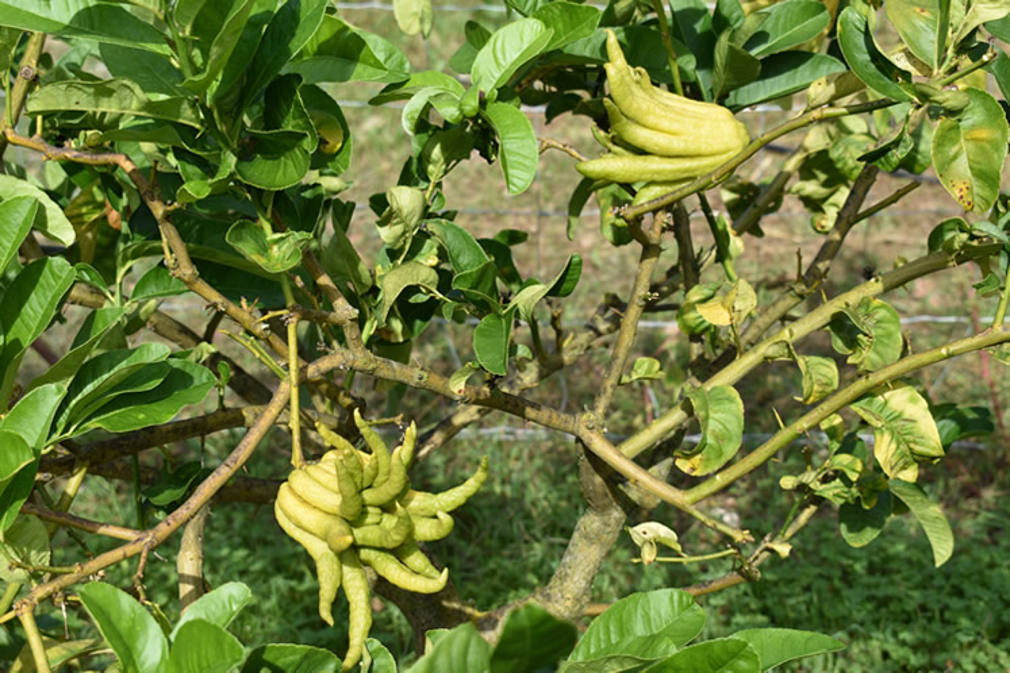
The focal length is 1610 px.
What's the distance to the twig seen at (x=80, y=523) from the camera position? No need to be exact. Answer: roughly 1.3 meters
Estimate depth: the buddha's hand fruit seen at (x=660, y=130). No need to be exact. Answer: roughly 1.4 meters
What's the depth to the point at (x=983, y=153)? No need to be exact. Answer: roughly 1.3 meters
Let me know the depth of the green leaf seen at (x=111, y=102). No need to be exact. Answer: roughly 1.3 meters
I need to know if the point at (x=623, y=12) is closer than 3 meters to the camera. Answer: yep
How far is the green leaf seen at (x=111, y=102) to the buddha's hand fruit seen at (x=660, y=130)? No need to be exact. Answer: roughly 0.5 meters
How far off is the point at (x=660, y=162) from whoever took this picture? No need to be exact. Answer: roughly 1.4 meters
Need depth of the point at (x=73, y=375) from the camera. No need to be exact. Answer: roughly 1.3 meters
